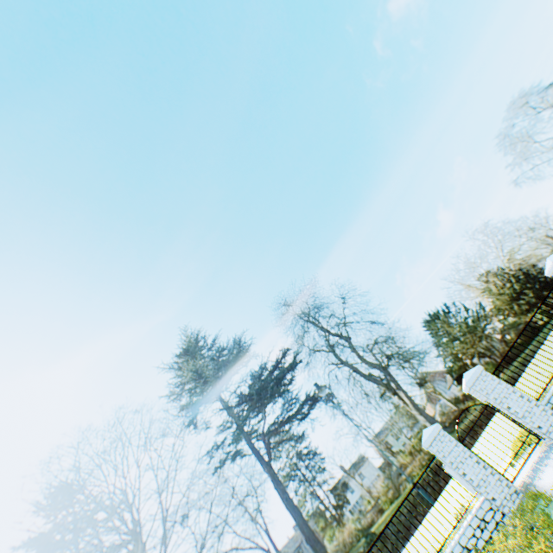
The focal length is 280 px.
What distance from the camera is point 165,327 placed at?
2606 inches

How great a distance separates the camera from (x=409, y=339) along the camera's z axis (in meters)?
61.2

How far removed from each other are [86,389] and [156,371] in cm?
1347

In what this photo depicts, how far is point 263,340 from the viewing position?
6869cm

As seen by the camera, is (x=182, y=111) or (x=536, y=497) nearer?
(x=536, y=497)

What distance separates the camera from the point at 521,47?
46312mm

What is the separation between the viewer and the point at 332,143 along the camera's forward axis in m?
63.8

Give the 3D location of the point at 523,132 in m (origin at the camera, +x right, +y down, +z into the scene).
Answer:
(44.47, -25.93, 49.84)

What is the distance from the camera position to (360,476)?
5475 cm

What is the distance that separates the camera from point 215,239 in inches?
2744

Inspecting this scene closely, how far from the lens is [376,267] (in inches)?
2594

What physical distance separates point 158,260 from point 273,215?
99.2 ft

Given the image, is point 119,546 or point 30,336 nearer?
point 119,546

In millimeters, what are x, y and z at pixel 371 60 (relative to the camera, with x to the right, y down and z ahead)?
(19109, -43715, 55844)

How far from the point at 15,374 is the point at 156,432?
28968 millimetres

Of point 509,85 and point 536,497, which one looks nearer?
point 536,497

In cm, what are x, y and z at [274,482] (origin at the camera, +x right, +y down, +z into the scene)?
(-44, 4204, 5641)

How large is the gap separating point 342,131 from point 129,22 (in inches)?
1841

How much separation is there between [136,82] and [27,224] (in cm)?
3660

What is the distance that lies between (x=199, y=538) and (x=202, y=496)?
6114mm

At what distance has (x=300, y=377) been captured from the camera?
6569 centimetres
